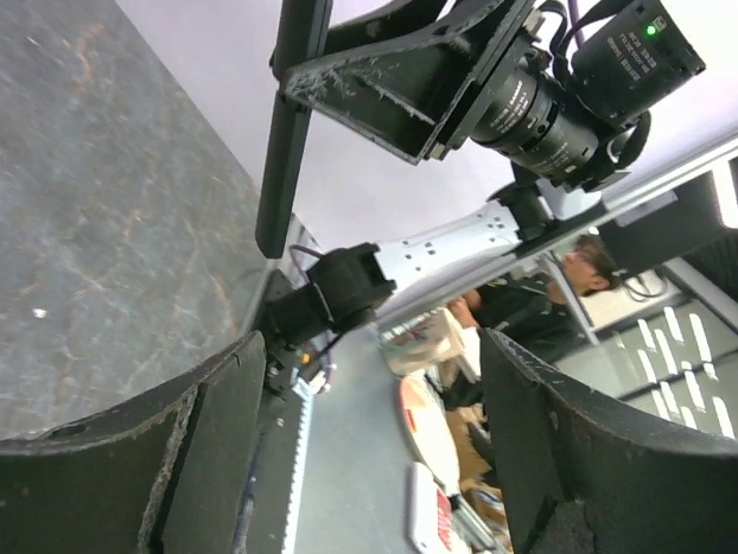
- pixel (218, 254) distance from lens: 54.3 centimeters
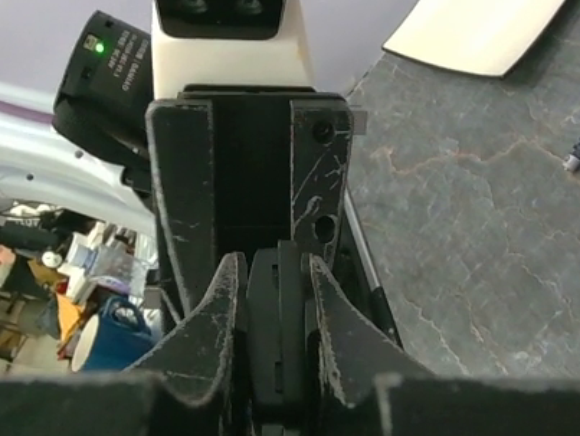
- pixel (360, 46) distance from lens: 71.9 centimeters
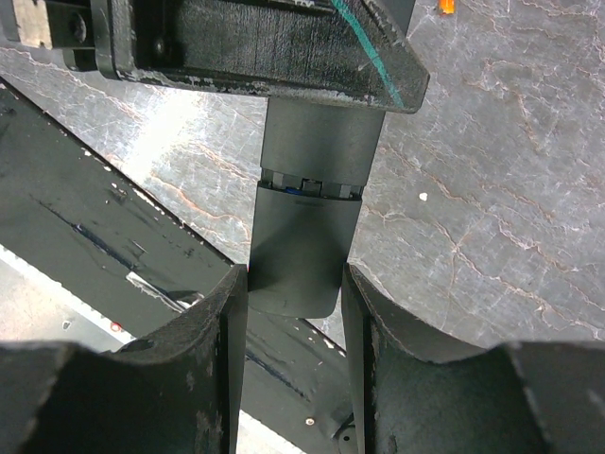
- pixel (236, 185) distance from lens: 30.2 centimeters
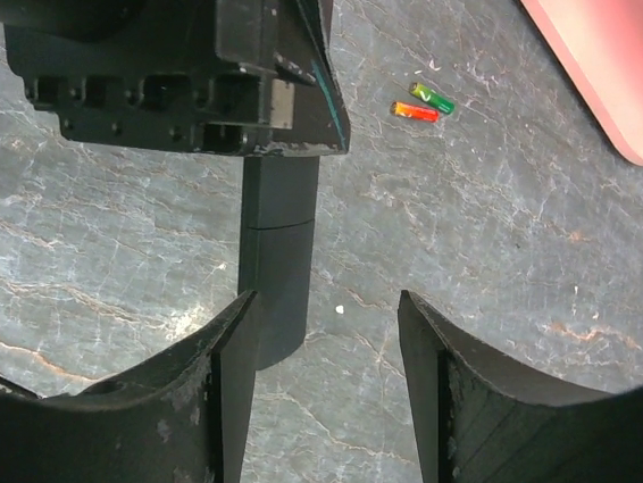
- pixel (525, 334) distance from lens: 43.6 centimeters
